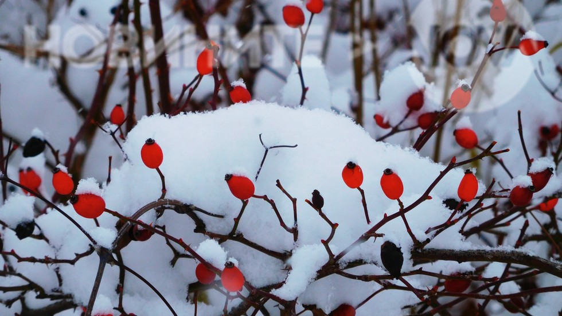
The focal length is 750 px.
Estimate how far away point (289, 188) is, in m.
0.41
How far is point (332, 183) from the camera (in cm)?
41.9
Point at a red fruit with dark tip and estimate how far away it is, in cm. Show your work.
Pixel: (88, 205)
Edge pixels: (70, 201), (105, 209)
Size in pixels = √((105 − 70)² + (209 − 201)²) = 36 px
True size ≈ 1.8 cm
Distance = focal length × true size ÷ size in pixels = 750 × 1.8 ÷ 36 = 37.5 cm
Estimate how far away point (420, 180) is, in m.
0.43
